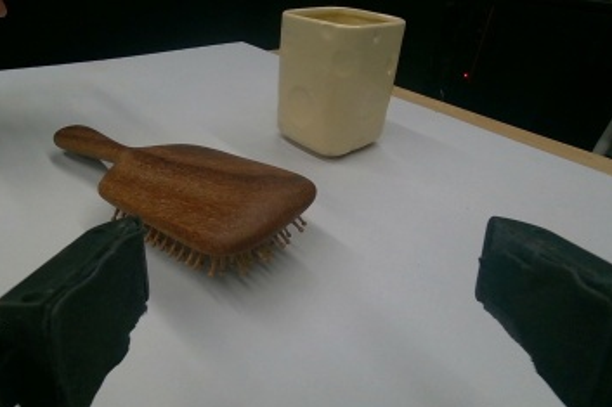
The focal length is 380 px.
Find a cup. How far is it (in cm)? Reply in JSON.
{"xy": [340, 40], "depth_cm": 27.4}
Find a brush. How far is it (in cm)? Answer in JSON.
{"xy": [217, 203], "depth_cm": 18.6}
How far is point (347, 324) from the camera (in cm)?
19.2
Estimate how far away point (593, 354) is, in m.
0.061
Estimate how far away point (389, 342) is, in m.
0.185
